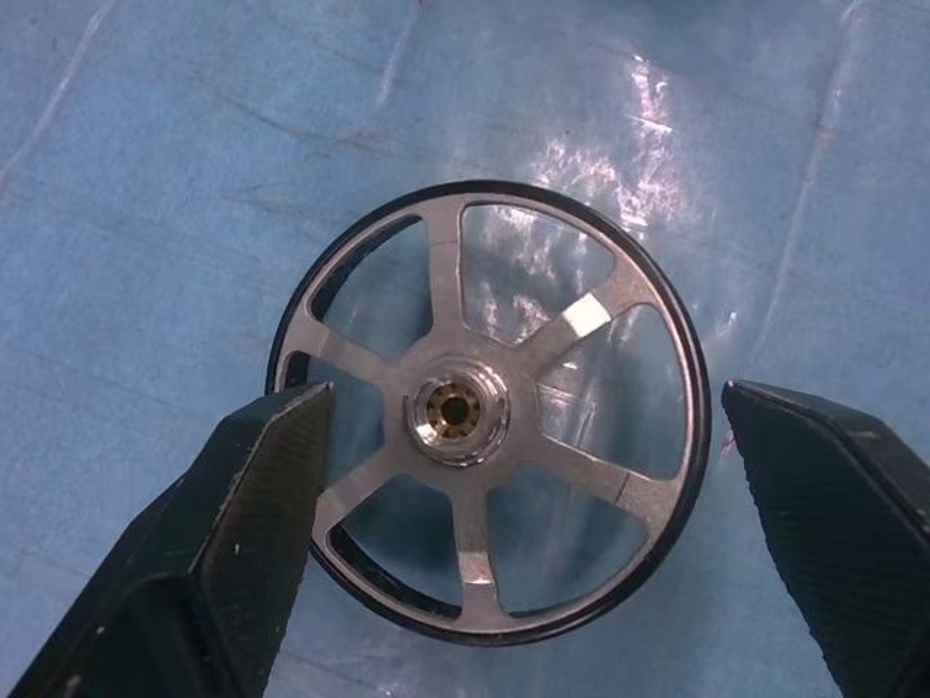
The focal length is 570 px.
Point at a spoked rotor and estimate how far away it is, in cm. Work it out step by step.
Location: (487, 422)
Opposite edges: (431, 187), (559, 631)
Span in the image = √((559 − 431)² + (631 − 187)²) = 462 px
True span ≈ 8.4 cm
Depth = focal length × true span ÷ span in the image = 570 × 8.4 ÷ 462 = 10.4 cm
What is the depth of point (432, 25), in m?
0.140
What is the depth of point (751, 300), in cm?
13.2
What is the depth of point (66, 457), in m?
0.128
